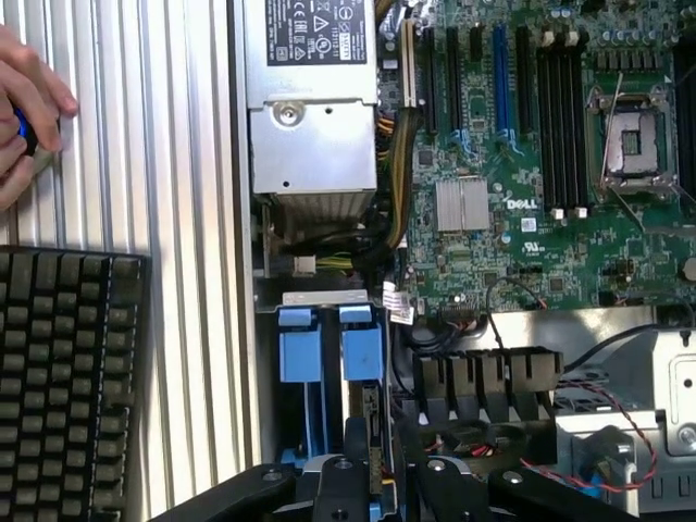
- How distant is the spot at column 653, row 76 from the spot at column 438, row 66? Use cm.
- 19.0 centimetres
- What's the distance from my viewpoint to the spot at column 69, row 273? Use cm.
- Roughly 33.5 centimetres from the viewpoint.
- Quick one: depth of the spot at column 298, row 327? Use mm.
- 224 millimetres.
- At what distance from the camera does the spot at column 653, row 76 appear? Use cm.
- Depth: 36.9 centimetres.
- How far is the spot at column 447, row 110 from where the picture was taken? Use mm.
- Looks like 362 millimetres.
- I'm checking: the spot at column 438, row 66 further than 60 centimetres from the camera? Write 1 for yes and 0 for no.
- 0
